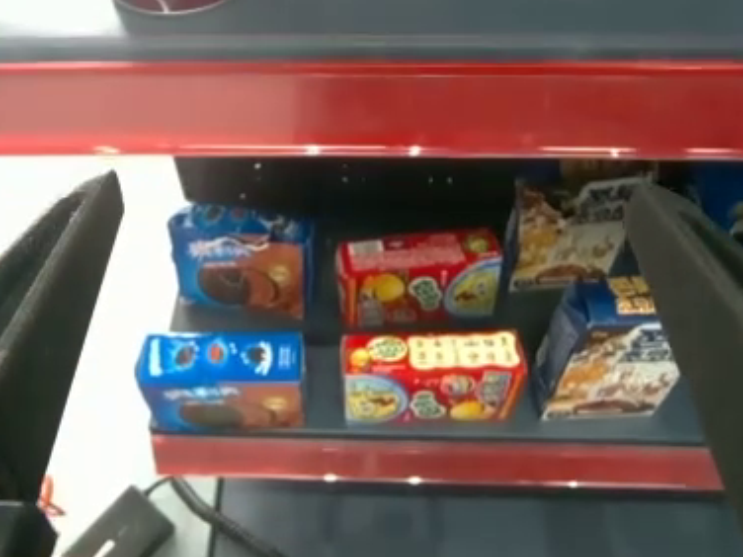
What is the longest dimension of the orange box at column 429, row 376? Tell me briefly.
Lengthwise, the orange box at column 429, row 376 comes in at around 15.3 cm.

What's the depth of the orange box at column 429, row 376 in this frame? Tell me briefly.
The orange box at column 429, row 376 appears at a camera distance of 54.2 cm.

